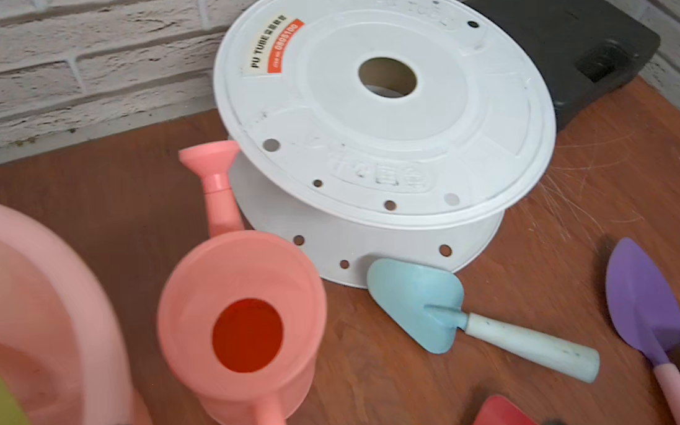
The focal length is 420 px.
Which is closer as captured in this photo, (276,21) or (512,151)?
(512,151)

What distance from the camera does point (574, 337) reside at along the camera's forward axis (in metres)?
0.384

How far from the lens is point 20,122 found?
1.387ft

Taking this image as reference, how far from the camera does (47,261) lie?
17.5cm

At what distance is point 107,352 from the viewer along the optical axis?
158 mm

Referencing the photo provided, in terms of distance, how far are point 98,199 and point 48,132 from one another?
11.8 centimetres

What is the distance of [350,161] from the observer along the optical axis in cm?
32.3

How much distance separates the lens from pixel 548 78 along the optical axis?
0.466 metres

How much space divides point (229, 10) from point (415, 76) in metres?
0.208

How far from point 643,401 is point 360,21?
40.8 cm

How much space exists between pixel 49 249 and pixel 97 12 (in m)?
0.292

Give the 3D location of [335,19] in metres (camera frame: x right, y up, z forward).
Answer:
(-0.005, 0.177, 0.404)

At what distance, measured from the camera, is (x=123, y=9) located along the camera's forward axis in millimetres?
385

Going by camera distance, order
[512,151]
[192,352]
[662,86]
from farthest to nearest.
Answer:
1. [662,86]
2. [512,151]
3. [192,352]

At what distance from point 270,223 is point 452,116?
0.191m

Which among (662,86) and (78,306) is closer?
(78,306)

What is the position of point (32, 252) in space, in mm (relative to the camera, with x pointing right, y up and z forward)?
(-131, -16, 177)

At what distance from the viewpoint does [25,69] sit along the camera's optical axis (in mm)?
385

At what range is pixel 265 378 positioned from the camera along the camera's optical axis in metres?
0.225

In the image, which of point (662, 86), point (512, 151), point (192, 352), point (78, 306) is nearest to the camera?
point (78, 306)

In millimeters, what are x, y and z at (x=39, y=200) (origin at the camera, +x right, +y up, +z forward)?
(-281, 11, 388)

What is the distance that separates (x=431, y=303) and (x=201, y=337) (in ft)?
0.694

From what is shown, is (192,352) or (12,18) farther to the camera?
(12,18)
